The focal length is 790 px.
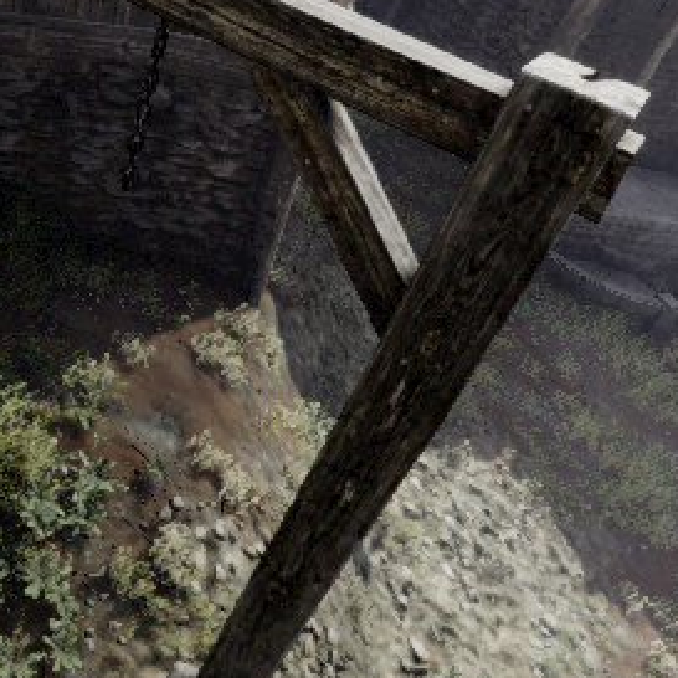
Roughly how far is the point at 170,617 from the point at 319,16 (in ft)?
16.1

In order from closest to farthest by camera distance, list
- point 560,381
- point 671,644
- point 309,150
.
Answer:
point 309,150, point 671,644, point 560,381

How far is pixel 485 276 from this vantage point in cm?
233

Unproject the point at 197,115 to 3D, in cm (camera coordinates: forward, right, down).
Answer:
(837, -155, -242)

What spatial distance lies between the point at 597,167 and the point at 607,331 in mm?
14302

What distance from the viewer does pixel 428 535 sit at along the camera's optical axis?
1092 cm

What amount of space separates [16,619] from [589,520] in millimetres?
9248

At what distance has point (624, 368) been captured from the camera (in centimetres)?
1566

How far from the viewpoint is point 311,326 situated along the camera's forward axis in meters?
11.7

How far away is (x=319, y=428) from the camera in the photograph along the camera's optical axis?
1065 cm

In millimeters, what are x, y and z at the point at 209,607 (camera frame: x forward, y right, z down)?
(6261, -1049, 2110)

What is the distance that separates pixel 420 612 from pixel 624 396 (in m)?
6.83

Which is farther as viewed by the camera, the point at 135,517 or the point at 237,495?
the point at 237,495

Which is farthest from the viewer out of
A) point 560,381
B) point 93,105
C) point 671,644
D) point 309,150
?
point 560,381

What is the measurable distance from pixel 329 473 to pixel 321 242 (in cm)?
1006

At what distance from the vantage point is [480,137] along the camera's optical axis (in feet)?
7.27

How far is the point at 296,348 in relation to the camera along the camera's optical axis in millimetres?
11092

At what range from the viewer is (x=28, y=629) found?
5256mm

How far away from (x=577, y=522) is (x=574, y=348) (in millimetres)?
3862

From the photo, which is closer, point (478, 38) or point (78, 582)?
point (78, 582)

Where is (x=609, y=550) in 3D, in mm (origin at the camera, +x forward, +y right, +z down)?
(12419, 3655, 2964)

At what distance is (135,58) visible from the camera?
7673 millimetres

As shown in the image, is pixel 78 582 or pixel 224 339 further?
pixel 224 339
